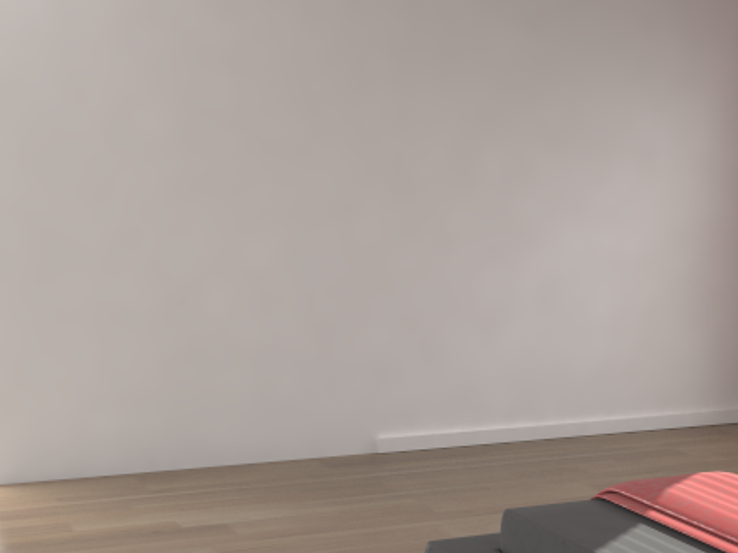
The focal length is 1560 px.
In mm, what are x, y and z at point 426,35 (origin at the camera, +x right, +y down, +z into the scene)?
(232, -968, 6293)

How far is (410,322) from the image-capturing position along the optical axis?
252 inches

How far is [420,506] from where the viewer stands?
5550 millimetres

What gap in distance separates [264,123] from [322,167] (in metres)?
0.29

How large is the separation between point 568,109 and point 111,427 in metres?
2.28

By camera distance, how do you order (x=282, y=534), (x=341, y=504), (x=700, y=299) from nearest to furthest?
(x=282, y=534) → (x=341, y=504) → (x=700, y=299)

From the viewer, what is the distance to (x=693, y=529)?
4014 mm

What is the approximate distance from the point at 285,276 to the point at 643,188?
168cm

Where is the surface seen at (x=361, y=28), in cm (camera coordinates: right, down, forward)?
(-3, -97, 619)

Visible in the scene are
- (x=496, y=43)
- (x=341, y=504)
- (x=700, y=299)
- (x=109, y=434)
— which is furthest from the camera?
(x=700, y=299)

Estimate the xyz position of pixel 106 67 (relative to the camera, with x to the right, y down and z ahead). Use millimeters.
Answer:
(-939, -757, 5825)

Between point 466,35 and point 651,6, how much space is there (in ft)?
2.97

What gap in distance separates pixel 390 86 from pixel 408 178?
37 cm

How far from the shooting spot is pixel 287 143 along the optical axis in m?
6.12

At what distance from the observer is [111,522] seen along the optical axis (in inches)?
210

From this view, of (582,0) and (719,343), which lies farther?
(719,343)

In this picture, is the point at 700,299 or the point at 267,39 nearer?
the point at 267,39

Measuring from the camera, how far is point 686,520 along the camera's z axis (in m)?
4.07

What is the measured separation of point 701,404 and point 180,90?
9.11 feet

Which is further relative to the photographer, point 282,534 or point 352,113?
point 352,113

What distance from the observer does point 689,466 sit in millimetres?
6203

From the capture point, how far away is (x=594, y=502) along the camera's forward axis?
14.3ft

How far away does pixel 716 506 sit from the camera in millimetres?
4121
